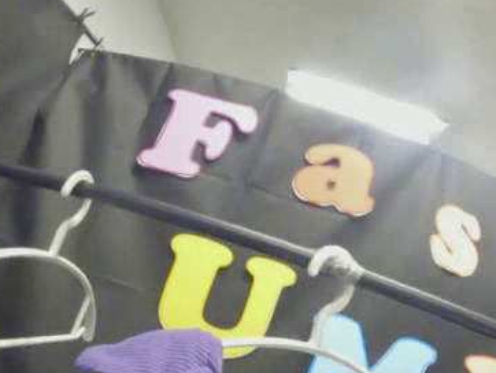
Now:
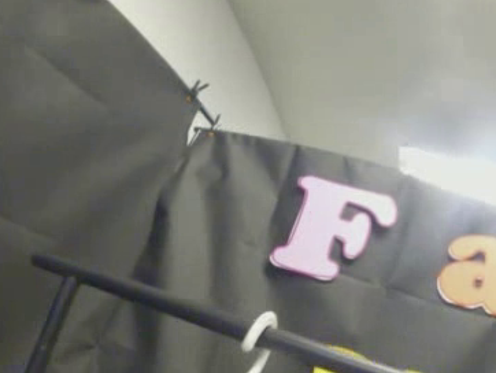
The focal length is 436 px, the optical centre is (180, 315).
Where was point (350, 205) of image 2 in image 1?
[214, 114]
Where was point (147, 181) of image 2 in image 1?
[29, 95]
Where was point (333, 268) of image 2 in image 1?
[195, 167]
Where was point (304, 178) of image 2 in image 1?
[174, 91]
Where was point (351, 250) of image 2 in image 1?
[212, 152]
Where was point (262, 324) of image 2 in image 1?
[79, 177]
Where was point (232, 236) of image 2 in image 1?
[104, 141]
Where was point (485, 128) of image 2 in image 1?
[379, 57]
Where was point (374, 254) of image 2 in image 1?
[234, 156]
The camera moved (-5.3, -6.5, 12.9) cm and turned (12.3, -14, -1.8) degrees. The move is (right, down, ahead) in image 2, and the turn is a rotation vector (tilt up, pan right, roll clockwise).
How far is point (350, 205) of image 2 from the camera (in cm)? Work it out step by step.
Same point in image 1: (214, 114)
Lens distortion: too large to triangulate
Depth by eye ≈ 110.4 cm
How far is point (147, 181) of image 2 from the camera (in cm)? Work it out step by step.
Same point in image 1: (29, 95)
Lens distortion: too large to triangulate
Depth by eye ≈ 114.5 cm
